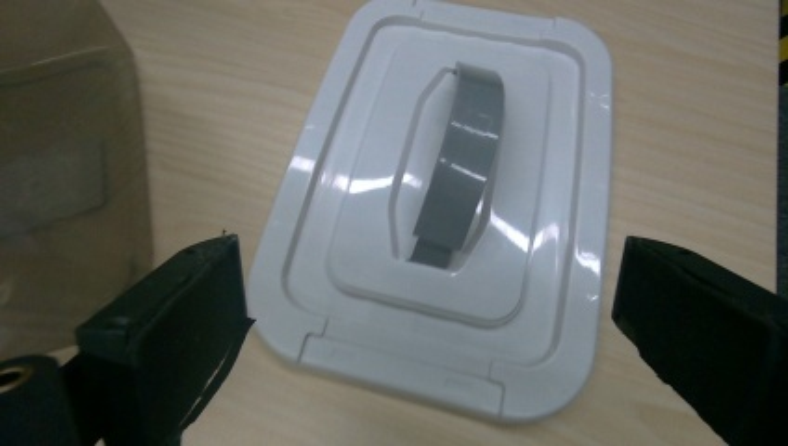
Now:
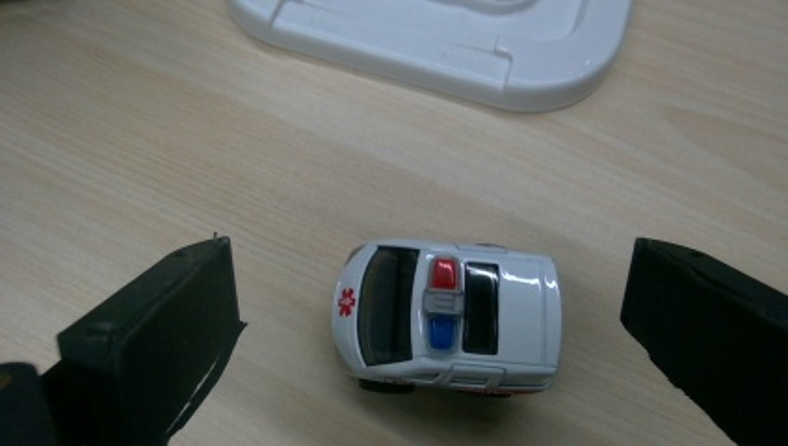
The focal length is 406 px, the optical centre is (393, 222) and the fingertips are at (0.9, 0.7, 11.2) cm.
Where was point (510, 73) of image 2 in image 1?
[503, 401]
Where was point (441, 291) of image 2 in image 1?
out of view
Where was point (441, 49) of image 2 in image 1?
[444, 377]
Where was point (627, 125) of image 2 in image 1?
[607, 428]
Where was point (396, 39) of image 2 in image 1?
[405, 370]
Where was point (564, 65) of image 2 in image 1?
[547, 393]
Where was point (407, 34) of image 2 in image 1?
[414, 363]
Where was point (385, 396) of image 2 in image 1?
out of view
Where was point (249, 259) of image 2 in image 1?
out of view
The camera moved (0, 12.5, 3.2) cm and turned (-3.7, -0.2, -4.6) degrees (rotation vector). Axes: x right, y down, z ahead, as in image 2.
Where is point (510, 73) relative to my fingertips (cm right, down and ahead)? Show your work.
In image 1: (503, 401)
Lens distortion: small
Without the rotation = (503, 401) rotated by (3.7, 0.2, 4.6) degrees = (488, 379)
Disparity in y = 379 − 73 = 306 px
Pixels from centre = 379 − 222 = 157 px
Depth = (focal length × move down − pixels from centre × move ahead) ÷ disparity = (406 × 12.5 − 157 × 3.2) ÷ 306 = (5075 − 502.4) ÷ 306 = 4572.6 ÷ 306 = 14.9 cm
Right of the camera = (x − centre x) × depth ÷ focal length = (510 − 393) × 14.9 ÷ 406 = 4.3 cm
Down from the camera = (y − centre y) × depth ÷ focal length = (73 − 222) × 14.9 ÷ 406 = -5.5 cm
Offset = (right, down, depth) − fingertips = (4.3, -5.5, 14.9) − (0.9, 0.7, 11.2) = (3.4, -6.2, 3.7) cm
Would closing now pinch that exact spot? no
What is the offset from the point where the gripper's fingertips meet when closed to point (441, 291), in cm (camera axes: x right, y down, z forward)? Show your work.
In image 1: out of view, so can't triangulate
Estimated depth ≈ 9.5 cm
Right of the camera = (x − centre x) × depth ÷ focal length = (441 − 393) × 9.5 ÷ 406 = 1.1 cm
Down from the camera = (y − centre y) × depth ÷ focal length = (291 − 222) × 9.5 ÷ 406 = 1.6 cm
Offset = (right, down, depth) − fingertips = (1.1, 1.6, 9.5) − (0.9, 0.7, 11.2) = (0.2, 0.9, -1.7) cm
Would closing now pinch that exact spot? yes
